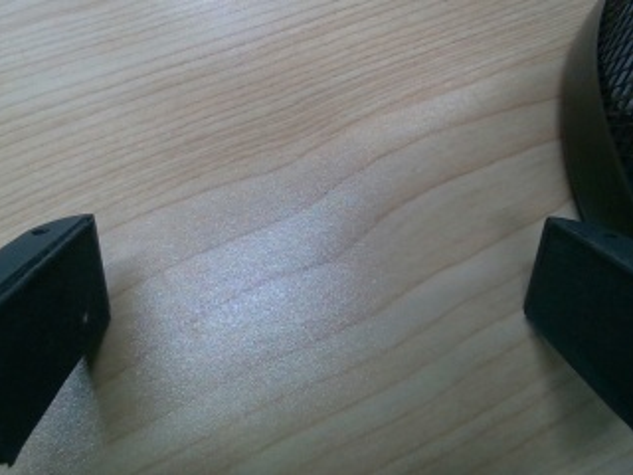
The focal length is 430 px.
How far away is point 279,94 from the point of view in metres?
0.14

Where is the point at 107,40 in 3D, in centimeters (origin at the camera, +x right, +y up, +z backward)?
(-6.9, 6.5, -13.7)

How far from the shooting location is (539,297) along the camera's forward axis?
95mm

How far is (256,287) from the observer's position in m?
0.12

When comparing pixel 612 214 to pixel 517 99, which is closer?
pixel 612 214

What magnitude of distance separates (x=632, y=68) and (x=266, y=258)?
0.12m

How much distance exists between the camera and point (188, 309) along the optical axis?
114mm

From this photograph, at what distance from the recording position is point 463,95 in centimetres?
14.5

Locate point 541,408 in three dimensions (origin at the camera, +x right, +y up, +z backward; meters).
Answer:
(0.058, -0.044, -0.115)

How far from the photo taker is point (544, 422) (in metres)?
0.11

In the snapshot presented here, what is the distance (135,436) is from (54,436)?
1.8 centimetres

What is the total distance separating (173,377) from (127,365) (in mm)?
12

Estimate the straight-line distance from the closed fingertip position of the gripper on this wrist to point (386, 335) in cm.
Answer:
2.9

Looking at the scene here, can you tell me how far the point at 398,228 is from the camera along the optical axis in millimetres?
127

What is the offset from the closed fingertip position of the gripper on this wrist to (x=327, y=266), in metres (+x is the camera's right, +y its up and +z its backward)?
(0.000, -0.006, -0.009)

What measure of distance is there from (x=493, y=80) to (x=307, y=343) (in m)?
0.11

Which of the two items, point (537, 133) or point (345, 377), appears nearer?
point (345, 377)

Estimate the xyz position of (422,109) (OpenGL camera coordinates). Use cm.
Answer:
(3.4, 4.1, -14.2)

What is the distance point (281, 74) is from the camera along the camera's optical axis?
14.0 centimetres

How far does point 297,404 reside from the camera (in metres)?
0.11

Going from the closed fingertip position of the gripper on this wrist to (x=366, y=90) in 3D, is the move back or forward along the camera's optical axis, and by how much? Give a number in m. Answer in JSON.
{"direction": "forward", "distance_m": 0.030}

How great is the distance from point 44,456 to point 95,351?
2.5 cm

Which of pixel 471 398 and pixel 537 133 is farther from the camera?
pixel 537 133

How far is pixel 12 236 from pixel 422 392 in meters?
0.12

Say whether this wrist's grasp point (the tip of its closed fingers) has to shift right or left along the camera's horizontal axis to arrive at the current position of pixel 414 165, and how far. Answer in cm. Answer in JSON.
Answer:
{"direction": "right", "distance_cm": 2.7}
